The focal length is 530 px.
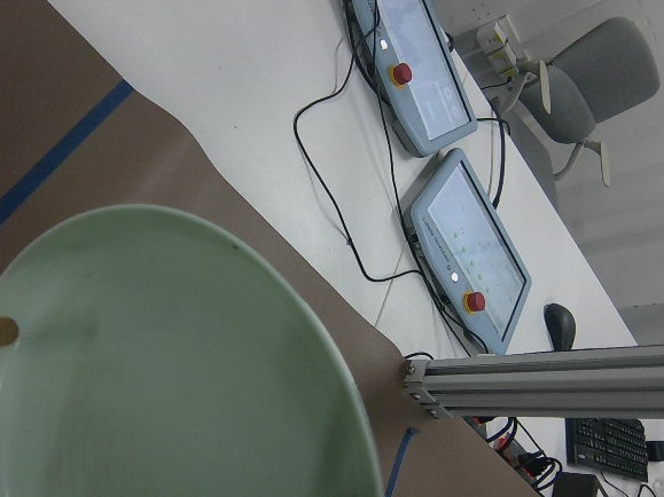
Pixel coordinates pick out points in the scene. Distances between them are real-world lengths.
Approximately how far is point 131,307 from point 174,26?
17.74 inches

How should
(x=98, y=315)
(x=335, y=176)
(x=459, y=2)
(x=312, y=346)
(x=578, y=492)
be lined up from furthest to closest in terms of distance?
(x=459, y=2)
(x=578, y=492)
(x=335, y=176)
(x=98, y=315)
(x=312, y=346)

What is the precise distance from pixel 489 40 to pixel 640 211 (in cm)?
93.9

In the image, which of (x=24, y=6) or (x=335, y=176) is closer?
(x=24, y=6)

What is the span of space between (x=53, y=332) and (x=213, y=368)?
73 mm

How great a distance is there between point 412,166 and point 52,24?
1.862 ft

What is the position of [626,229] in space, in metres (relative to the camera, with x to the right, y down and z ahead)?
(1.232, -0.079, 2.237)

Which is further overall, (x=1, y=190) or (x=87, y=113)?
(x=87, y=113)

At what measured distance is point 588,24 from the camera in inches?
78.59

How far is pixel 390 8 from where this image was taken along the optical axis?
0.820 metres

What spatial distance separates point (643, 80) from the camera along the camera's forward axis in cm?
182.7

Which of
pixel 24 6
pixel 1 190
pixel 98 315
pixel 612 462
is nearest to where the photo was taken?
pixel 98 315

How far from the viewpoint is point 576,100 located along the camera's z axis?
1900 millimetres

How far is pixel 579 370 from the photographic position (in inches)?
16.66

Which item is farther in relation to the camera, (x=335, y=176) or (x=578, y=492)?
(x=578, y=492)

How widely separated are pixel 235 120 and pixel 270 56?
11.5 centimetres

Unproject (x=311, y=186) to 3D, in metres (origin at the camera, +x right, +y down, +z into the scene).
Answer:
(-0.025, -0.077, 0.656)

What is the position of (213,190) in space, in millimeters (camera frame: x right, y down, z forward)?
(-93, -46, 421)

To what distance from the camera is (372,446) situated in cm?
14.6

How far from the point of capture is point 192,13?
0.578 meters

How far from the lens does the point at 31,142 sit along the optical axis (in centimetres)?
32.8

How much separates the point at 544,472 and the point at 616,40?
4.835 ft

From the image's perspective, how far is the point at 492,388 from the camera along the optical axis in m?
0.471
